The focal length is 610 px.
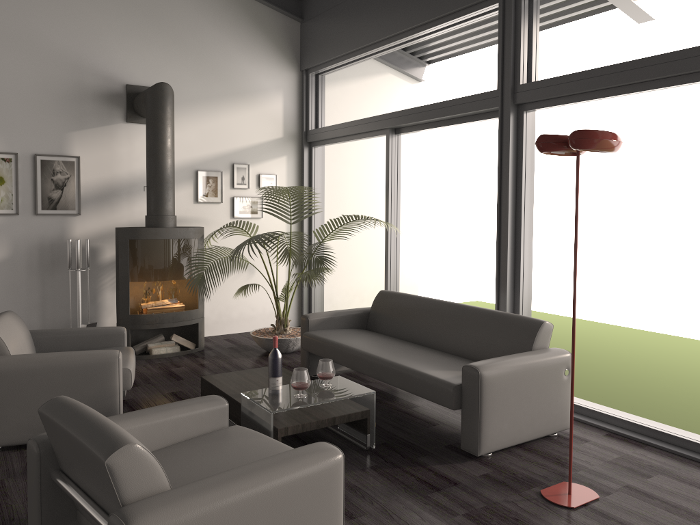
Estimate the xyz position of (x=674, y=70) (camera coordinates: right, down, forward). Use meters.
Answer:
(1.90, -0.99, 3.54)

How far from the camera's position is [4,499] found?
2942 mm

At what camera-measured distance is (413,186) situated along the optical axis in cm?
826

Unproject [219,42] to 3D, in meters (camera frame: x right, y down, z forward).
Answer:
(-1.43, -2.16, 6.67)

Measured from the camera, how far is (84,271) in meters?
6.01

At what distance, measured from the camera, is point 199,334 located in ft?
19.8

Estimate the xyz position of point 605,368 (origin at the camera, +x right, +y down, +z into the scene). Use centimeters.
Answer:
(232, 117, 550)

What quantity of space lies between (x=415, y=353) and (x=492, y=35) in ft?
14.5

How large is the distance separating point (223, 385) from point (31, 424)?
3.71 feet

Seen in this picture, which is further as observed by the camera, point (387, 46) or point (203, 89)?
point (203, 89)

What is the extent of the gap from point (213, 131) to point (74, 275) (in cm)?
208

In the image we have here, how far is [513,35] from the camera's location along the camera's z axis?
4526 millimetres

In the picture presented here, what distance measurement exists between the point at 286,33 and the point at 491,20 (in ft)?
7.70

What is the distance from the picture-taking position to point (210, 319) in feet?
22.1

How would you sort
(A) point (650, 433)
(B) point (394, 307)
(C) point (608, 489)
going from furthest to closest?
(B) point (394, 307)
(A) point (650, 433)
(C) point (608, 489)

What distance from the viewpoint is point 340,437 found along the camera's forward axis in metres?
3.77

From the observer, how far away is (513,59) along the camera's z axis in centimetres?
454

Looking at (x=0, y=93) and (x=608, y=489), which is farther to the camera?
(x=0, y=93)

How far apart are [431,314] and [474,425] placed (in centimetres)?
136

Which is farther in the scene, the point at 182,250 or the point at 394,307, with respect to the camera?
the point at 182,250

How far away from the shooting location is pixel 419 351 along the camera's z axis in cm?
434

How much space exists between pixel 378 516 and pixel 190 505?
126 cm

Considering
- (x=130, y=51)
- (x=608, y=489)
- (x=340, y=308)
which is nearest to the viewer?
(x=608, y=489)
